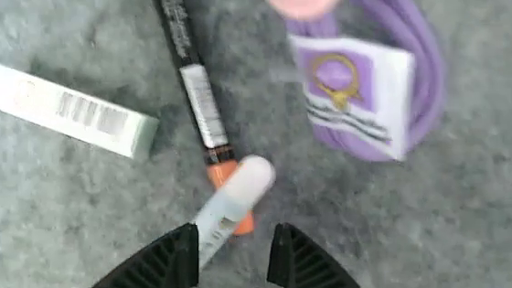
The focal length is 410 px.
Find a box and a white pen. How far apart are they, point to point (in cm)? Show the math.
Box: pixel (69, 115), depth ≈ 14.3 cm
White pen: pixel (229, 199), depth ≈ 13.3 cm
Gap across the image ≈ 6.2 cm
Depth gap = 14.3 - 13.3 = 1.0 cm
Distance = sqrt(gap across the image^2 + depth gap^2) = sqrt(6.2^2 + 1.0^2) = 6.3 cm
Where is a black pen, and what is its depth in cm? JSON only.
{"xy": [188, 88], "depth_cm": 14.3}
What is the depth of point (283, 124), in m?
0.148
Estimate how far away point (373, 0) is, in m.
0.143
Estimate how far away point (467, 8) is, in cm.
13.8
